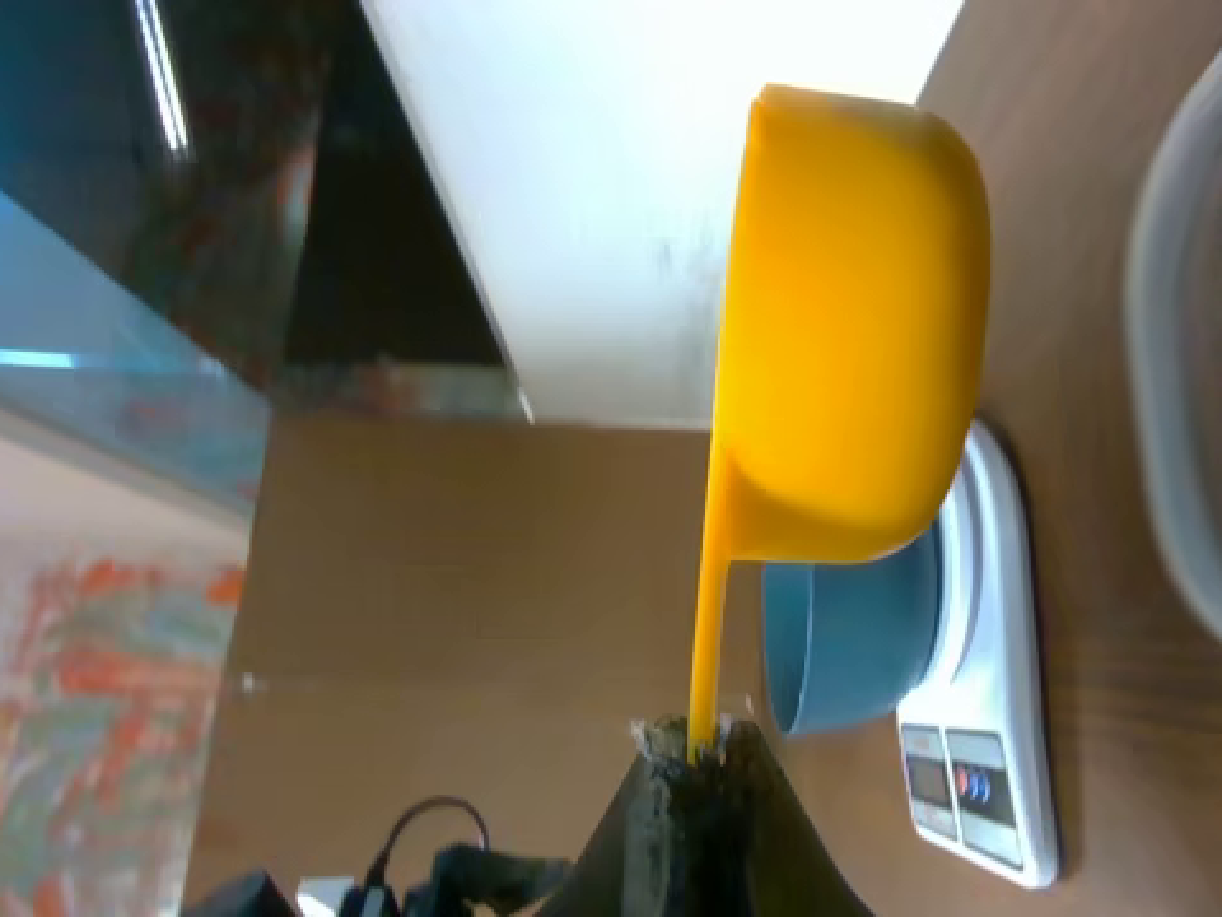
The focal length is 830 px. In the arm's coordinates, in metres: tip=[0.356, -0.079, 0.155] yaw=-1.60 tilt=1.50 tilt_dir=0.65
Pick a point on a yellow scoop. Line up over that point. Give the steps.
Yellow scoop: pixel (859, 271)
Where the gripper would land: right of the image
Gap right in the image ≈ 0.024 m, after correcting for the viewing angle (in raw pixels, the point is left of the landing spot)
Gap up in the image ≈ 0.053 m
Image right, in the arm's axes = (cos(yaw), sin(yaw)) = (cos(-1.60), sin(-1.60)) = (-0.029, -1.000)
Image up, in the arm's axes = (-sin(yaw), cos(yaw)) = (1.000, -0.029)
Move = gap right × image right + gap up × image up = 0.024 × (-0.029, -1.000) + 0.053 × (1.000, -0.029) = (0.052, -0.026) m
Goal = tip + move = (0.356, -0.079) + (0.052, -0.026) = (0.408, -0.105) m
Length of the move = √(0.052² + (-0.026)²) = 0.058 m
Lined up already (within 0.02 m)? 0.058 ≥ 0.02, so no
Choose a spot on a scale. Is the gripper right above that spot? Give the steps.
Scale: pixel (971, 711)
Where the gripper would land: right of the image
Gap right in the image ≈ -0.283 m
Gap up in the image ≈ 0.054 m
Image right, in the arm's axes = (cos(yaw), sin(yaw)) = (cos(-1.60), sin(-1.60)) = (-0.029, -1.000)
Image up, in the arm's axes = (-sin(yaw), cos(yaw)) = (1.000, -0.029)
Move = gap right × image right + gap up × image up = -0.283 × (-0.029, -1.000) + 0.054 × (1.000, -0.029) = (0.062, 0.281) m
Goal = tip + move = (0.356, -0.079) + (0.062, 0.281) = (0.418, 0.202) m
Length of the move = √(0.062² + 0.281²) = 0.288 m
Lined up (within 0.02 m)? 0.288 ≥ 0.02, so no
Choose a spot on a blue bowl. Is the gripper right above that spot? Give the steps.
Blue bowl: pixel (854, 615)
Where the gripper would land: right of the image
Gap right in the image ≈ -0.248 m
Gap up in the image ≈ 0.088 m
Image right, in the arm's axes = (cos(yaw), sin(yaw)) = (cos(-1.60), sin(-1.60)) = (-0.029, -1.000)
Image up, in the arm's axes = (-sin(yaw), cos(yaw)) = (1.000, -0.029)
Move = gap right × image right + gap up × image up = -0.248 × (-0.029, -1.000) + 0.088 × (1.000, -0.029) = (0.095, 0.245) m
Goal = tip + move = (0.356, -0.079) + (0.095, 0.245) = (0.451, 0.166) m
Length of the move = √(0.095² + 0.245²) = 0.263 m
Lined up (within 0.02 m)? 0.263 ≥ 0.02, so no
